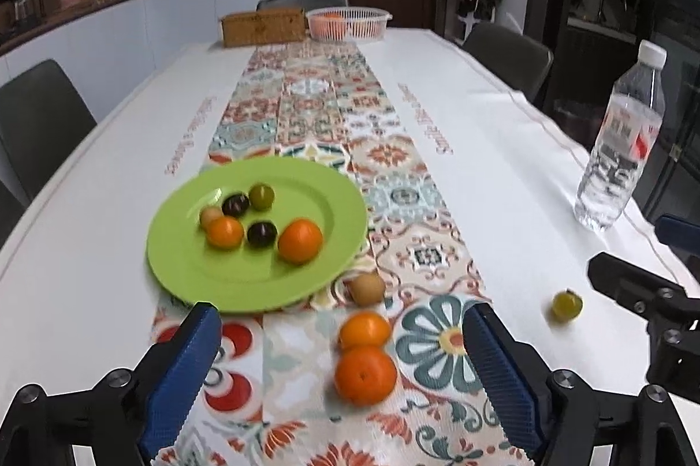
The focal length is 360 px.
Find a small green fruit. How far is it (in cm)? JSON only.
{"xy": [567, 306], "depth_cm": 24.6}
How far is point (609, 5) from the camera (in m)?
1.840
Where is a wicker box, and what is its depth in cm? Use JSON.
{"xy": [264, 26], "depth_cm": 94.2}
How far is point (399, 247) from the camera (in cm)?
33.2
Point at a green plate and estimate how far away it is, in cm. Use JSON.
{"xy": [208, 276], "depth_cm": 29.2}
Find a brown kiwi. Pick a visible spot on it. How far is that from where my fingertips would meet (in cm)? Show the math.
Where the fingertips would meet: at (341, 304), depth ≈ 13.1 cm
Brown kiwi: at (368, 288), depth ≈ 27.1 cm
Forward = object depth - fingertip depth = 27.1 - 13.1 = 14.0 cm
Right of the fingertips ≈ 2.1 cm
Down from the fingertips ≈ 2.4 cm
Distance = √(forward² + right² + down²) = √(14.0² + 2.1² + 2.4²) = 14.4 cm
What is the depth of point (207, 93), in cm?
67.0
